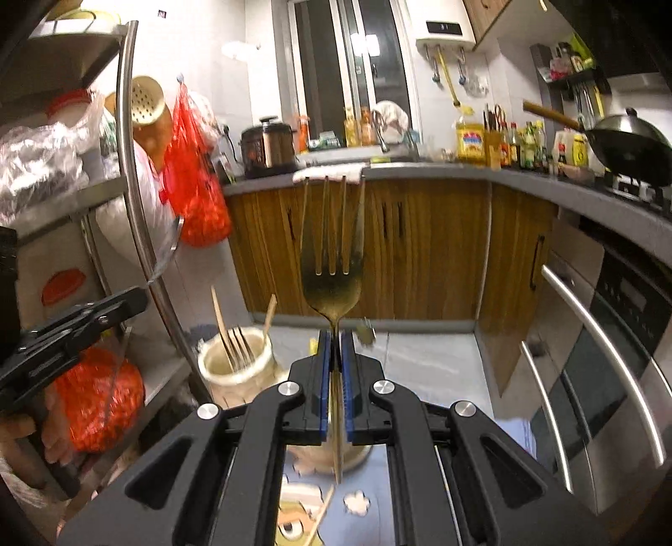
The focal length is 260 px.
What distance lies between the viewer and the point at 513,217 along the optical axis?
0.65 metres

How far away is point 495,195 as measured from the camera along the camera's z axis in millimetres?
788

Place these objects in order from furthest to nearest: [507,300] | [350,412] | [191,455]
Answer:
[507,300] → [350,412] → [191,455]

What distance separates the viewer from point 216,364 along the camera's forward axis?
0.26 metres

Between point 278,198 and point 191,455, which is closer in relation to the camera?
point 191,455

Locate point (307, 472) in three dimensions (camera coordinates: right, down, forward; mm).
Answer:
(-32, 241, 249)

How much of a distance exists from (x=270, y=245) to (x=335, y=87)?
1.16 m

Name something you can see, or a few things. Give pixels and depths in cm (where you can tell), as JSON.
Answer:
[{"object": "cartoon-print cloth", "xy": [357, 500]}, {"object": "black wok", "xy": [628, 145]}, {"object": "red plastic bag", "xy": [195, 198], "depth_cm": 84.6}, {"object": "gold fork", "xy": [332, 290], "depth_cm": 12.9}, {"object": "ceramic utensil holder", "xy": [235, 361], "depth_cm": 26.1}]

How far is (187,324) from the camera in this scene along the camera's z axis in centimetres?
96.3

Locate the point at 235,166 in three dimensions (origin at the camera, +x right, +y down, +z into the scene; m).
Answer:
(-0.519, -0.585, 1.224)

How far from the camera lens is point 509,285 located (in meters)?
0.70

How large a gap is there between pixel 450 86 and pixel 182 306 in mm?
1775

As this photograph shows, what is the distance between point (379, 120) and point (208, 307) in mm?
1221

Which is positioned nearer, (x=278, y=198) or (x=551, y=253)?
(x=551, y=253)

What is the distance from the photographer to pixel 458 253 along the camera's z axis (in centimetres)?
98.4

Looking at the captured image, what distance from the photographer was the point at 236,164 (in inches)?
48.21

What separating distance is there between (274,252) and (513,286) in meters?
1.00

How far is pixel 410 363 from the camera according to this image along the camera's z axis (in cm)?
106.2
